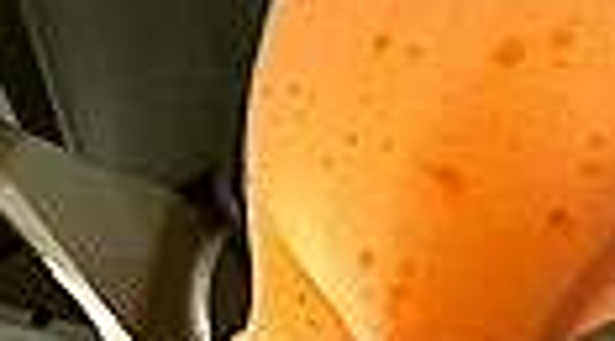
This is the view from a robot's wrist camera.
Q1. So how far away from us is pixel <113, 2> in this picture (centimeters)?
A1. 35.3 cm

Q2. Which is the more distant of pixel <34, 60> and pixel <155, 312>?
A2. pixel <34, 60>

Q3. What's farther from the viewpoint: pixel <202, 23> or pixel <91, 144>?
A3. pixel <91, 144>

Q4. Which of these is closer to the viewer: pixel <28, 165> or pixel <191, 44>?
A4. pixel <28, 165>

